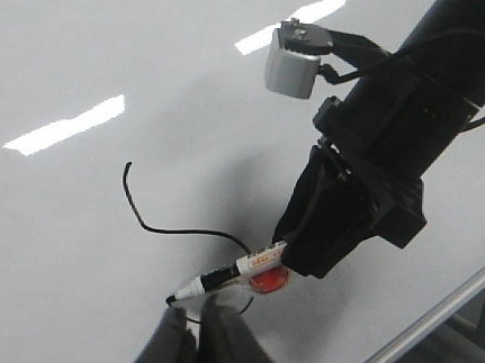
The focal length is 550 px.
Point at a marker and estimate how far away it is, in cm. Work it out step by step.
Location: (261, 262)
Opposite edges: (166, 303), (282, 253)
Size in the image = √((282 − 166)² + (303 − 253)²) = 126 px
True size ≈ 9.0 cm
Depth = focal length × true size ÷ size in the image = 550 × 9.0 ÷ 126 = 39.3 cm
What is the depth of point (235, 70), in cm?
41.6
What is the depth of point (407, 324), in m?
0.485
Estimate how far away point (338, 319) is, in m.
0.452
